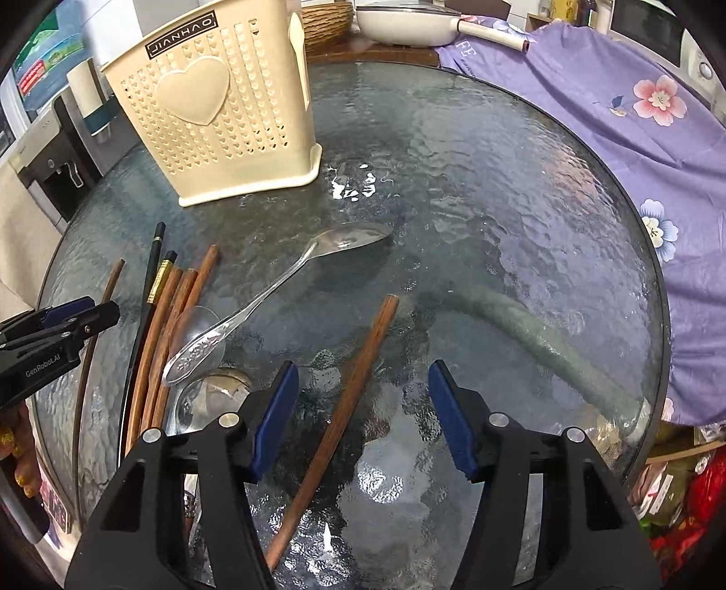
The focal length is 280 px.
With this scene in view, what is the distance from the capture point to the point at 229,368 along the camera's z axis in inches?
5.17

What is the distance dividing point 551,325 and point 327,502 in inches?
5.99

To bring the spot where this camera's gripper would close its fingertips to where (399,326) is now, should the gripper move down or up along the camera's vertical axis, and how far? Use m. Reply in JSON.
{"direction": "up", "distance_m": 0.019}

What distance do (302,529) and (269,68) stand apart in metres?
0.24

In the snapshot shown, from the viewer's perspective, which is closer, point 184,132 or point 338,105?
point 184,132

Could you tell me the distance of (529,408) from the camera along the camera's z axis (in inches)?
4.54

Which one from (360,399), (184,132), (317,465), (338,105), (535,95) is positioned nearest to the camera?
(317,465)

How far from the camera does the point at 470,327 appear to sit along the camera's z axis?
0.14m

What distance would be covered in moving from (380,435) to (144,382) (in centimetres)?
13.2

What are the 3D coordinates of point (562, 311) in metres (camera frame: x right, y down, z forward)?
(0.124, 0.011, 0.140)

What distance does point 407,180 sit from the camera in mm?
202

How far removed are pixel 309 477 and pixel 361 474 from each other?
0.02 meters

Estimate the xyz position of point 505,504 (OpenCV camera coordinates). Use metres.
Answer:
(0.032, 0.047, 0.042)

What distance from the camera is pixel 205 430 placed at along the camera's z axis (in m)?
0.07

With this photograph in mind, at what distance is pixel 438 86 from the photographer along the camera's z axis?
0.33m

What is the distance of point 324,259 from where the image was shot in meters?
0.17

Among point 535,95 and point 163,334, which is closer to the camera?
point 163,334

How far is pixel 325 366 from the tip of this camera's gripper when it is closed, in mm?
20

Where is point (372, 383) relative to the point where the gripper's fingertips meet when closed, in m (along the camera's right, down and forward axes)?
(0.004, 0.007, 0.000)

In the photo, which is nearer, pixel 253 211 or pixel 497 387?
pixel 497 387

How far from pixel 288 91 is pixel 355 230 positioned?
10.2cm

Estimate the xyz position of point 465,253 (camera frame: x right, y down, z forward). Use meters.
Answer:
(0.064, -0.025, 0.165)

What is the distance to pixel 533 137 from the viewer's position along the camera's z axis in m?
0.25

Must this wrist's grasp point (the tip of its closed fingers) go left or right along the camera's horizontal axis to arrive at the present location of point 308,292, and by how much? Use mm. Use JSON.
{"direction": "left", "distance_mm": 31}

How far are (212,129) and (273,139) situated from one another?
1.83 inches

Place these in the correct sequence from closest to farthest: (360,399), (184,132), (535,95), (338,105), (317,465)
(317,465) < (360,399) < (184,132) < (338,105) < (535,95)

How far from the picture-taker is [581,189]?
200 millimetres
